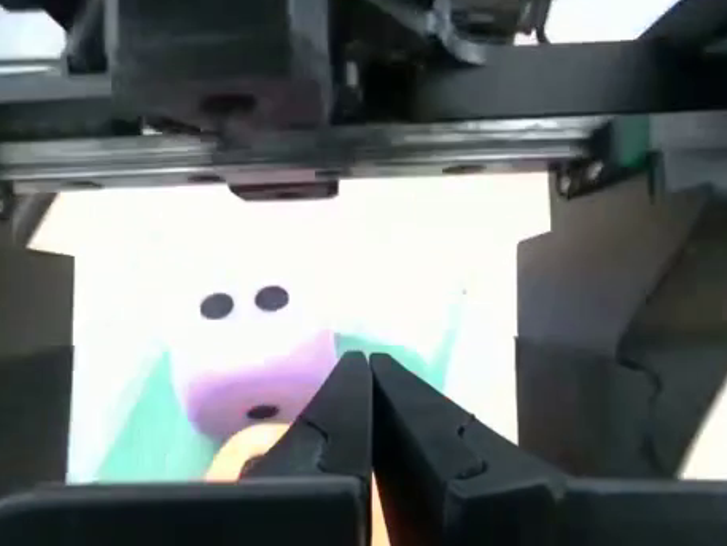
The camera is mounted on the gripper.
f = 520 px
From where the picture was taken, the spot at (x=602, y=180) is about 2.8 in away.
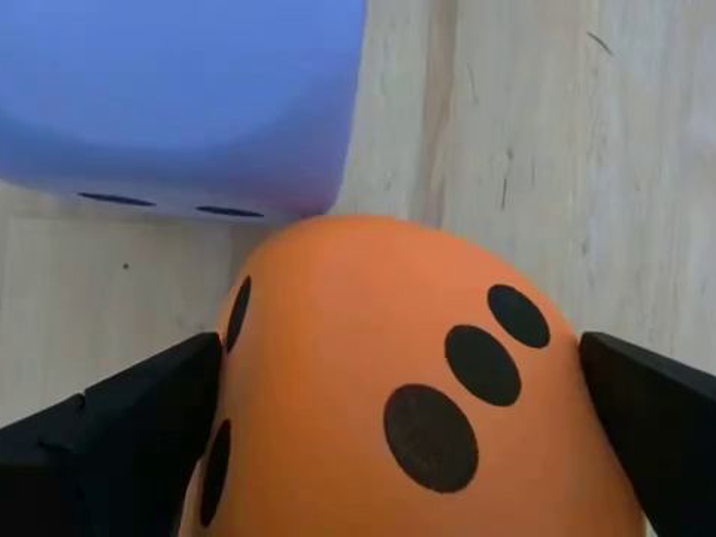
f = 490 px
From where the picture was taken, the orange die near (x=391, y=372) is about 3.1 in away.
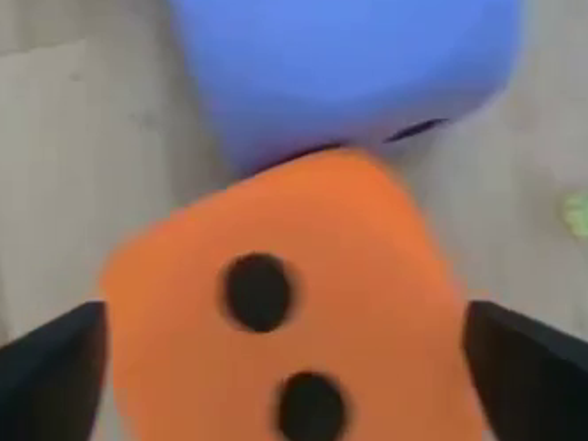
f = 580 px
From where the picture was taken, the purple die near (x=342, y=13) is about 5.2 in away.
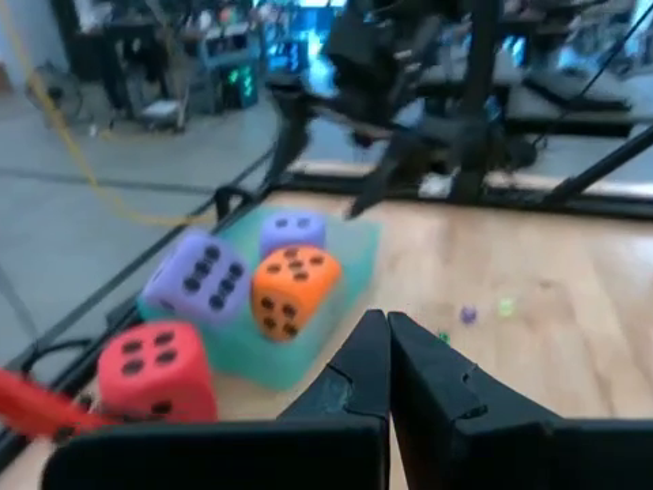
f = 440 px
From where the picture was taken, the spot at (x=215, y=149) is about 144.8 in away.
